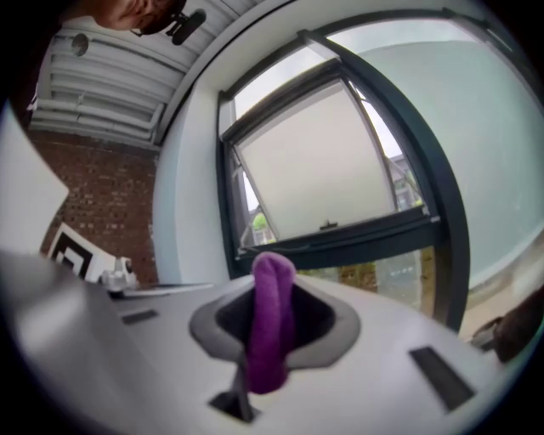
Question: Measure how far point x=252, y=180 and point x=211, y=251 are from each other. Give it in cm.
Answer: 52.8

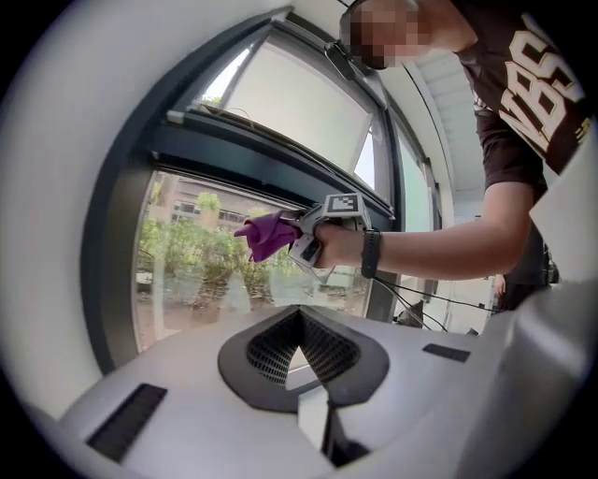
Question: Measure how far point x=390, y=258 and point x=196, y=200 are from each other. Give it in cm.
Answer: 38.5

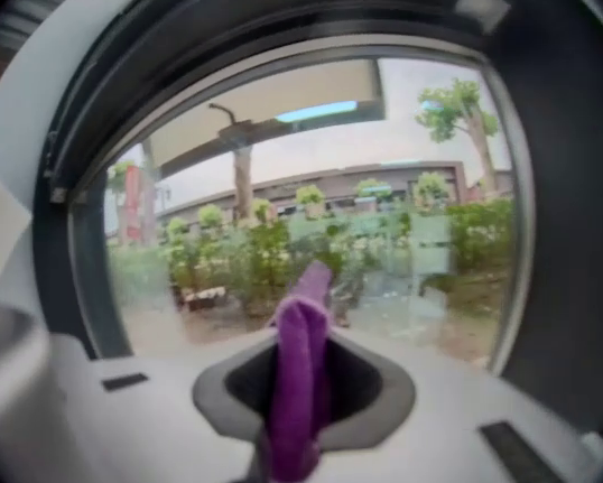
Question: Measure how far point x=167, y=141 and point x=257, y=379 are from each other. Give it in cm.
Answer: 23.9

